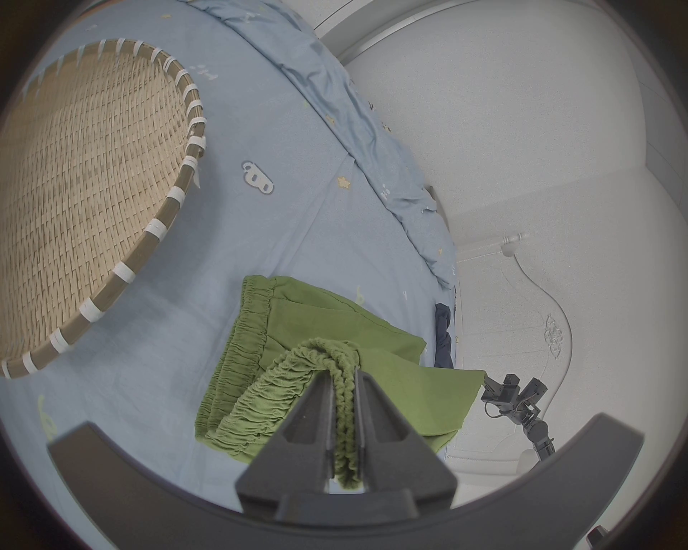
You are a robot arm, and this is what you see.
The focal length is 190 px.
**Question:** Camera distance of pixel (x=185, y=301)? Tell me briefly.
**Answer:** I'd say 0.131 metres.

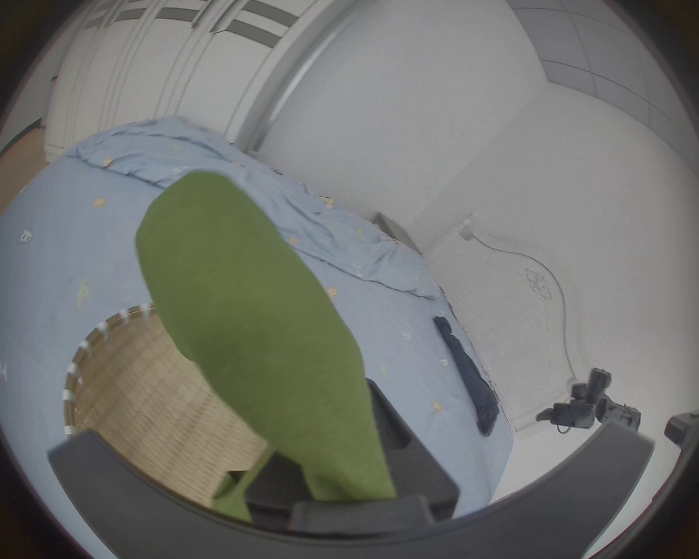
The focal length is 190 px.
**Question:** Camera distance of pixel (x=236, y=173)? Tell me briefly.
**Answer:** I'd say 0.441 metres.

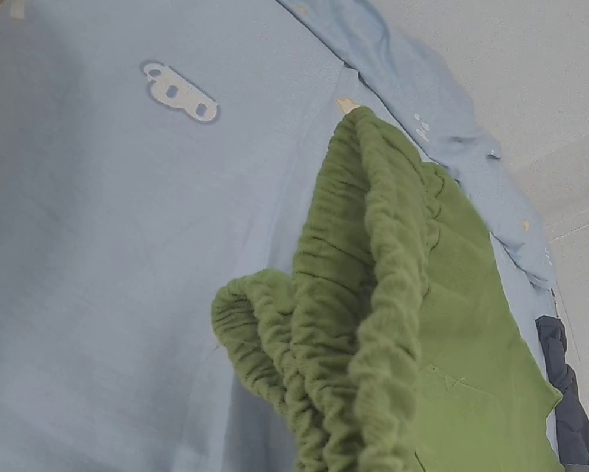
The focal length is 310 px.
**Question:** Camera distance of pixel (x=110, y=267)? Tell me briefly.
**Answer:** I'd say 0.105 metres.

